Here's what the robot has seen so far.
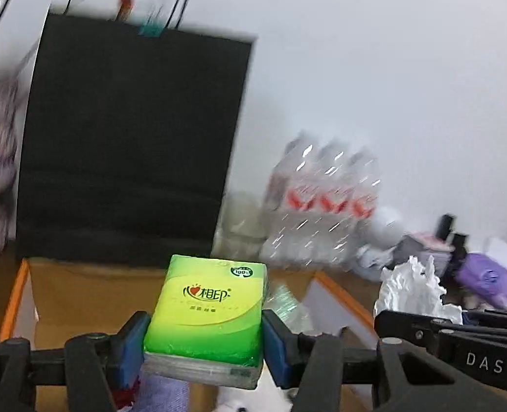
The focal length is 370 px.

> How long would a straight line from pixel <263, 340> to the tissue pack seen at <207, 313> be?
0.026 meters
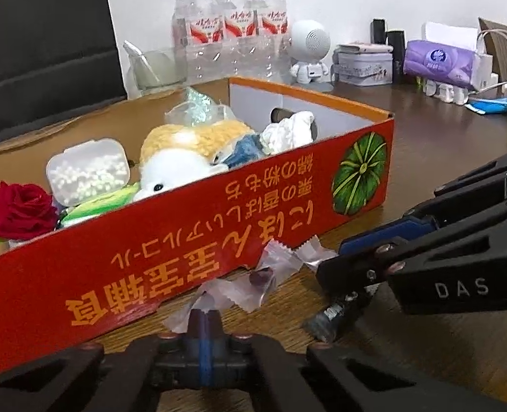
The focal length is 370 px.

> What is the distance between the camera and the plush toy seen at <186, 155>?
0.255 meters
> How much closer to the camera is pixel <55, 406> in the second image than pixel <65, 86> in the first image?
0.302 meters
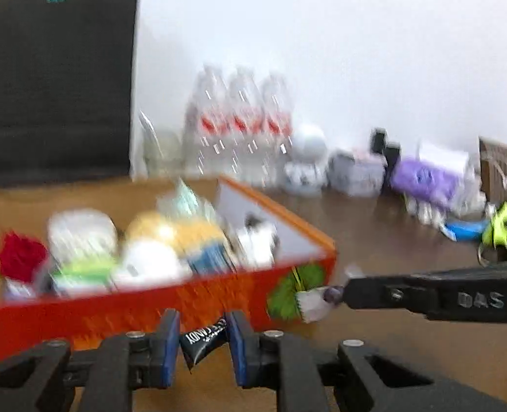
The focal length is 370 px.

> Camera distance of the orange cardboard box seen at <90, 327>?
0.207 meters
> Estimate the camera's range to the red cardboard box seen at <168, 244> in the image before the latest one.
0.173 meters
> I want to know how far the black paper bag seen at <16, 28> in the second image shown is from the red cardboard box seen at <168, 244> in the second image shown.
0.366 meters
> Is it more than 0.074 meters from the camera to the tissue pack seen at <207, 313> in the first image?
yes
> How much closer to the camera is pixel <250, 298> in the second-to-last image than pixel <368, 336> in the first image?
0.149 meters
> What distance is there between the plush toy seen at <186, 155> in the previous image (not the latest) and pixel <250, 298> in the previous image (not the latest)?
0.116 meters
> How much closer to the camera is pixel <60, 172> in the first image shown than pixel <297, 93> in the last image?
0.332 meters
